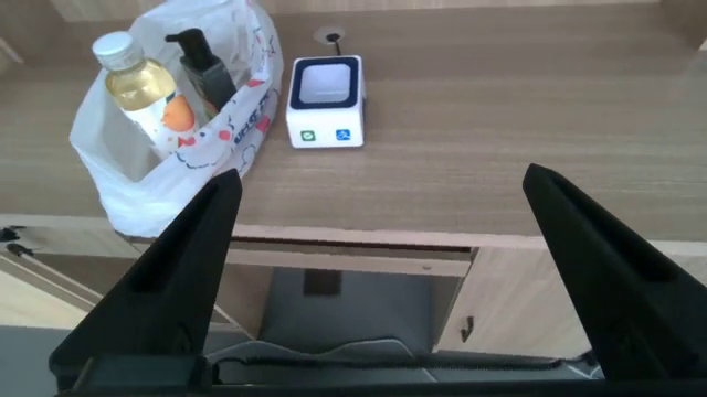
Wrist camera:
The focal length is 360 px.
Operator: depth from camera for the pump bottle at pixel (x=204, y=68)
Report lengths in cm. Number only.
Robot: 44.1
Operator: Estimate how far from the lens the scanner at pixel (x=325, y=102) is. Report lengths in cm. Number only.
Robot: 44.6
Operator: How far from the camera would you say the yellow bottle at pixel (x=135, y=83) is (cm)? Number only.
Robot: 35.1
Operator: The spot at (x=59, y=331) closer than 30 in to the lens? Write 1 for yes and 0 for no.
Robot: 0
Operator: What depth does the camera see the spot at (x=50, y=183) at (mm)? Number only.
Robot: 481
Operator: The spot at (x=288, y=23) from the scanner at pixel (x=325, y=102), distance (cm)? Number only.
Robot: 33.8
